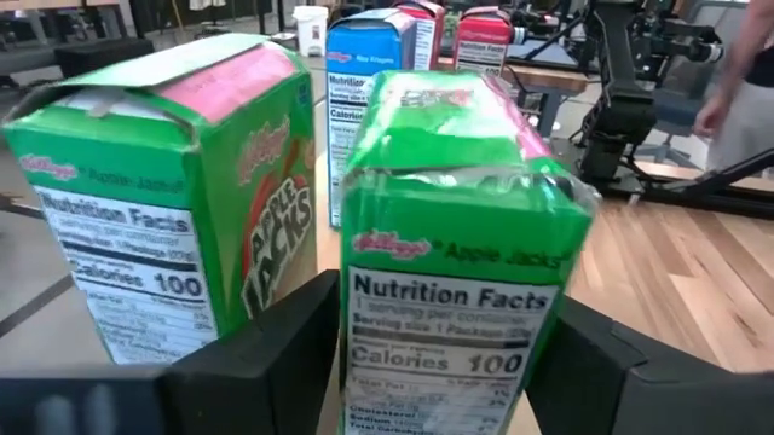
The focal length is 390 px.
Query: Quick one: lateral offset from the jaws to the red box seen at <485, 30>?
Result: 0.062 m right.
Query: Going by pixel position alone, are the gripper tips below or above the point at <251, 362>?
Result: Above.
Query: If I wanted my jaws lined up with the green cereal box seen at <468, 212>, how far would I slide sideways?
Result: 0.002 m right.
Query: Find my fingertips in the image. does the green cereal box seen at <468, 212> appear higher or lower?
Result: Higher.
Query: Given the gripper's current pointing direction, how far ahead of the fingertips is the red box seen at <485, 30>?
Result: 0.229 m.
